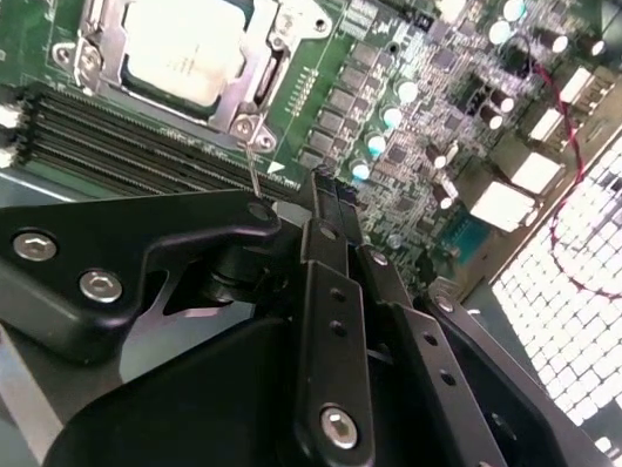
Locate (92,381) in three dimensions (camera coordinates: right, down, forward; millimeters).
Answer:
(-32, 22, 67)

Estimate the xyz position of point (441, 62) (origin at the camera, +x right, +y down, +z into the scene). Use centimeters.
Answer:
(5.5, -7.2, 19.7)

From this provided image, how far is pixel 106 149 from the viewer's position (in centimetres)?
21.3

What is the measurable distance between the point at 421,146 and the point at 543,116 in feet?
0.17

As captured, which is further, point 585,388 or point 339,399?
point 585,388

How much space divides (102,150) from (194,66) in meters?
0.06

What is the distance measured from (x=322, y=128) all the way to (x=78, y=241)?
150 millimetres

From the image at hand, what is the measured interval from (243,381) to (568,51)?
196 mm

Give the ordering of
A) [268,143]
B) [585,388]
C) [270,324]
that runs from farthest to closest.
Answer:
[268,143], [585,388], [270,324]

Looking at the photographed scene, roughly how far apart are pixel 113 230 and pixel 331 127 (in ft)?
0.46

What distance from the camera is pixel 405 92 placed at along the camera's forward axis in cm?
19.6

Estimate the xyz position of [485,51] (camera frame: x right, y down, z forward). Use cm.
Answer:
(7.3, -7.6, 19.6)

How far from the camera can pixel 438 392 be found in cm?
7.8

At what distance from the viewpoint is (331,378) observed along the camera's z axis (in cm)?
7.0

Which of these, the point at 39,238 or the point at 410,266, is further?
the point at 410,266

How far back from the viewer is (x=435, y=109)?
0.21m

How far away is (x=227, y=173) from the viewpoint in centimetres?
22.1

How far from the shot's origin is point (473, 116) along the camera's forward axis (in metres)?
0.20

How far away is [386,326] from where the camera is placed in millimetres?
98

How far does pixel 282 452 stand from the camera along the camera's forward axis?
6.2 centimetres

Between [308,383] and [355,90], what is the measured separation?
0.16 meters

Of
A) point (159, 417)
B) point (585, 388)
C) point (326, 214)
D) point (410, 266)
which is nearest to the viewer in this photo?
point (159, 417)

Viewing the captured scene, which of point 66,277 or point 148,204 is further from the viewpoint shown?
point 148,204
